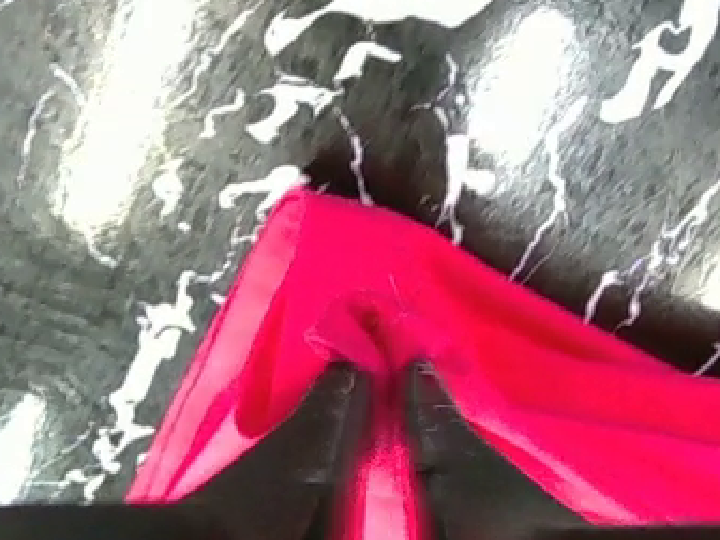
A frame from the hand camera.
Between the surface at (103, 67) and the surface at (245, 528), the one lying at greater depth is the surface at (103, 67).
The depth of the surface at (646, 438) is 0.189 m.
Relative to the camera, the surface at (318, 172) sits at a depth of 0.188 m.
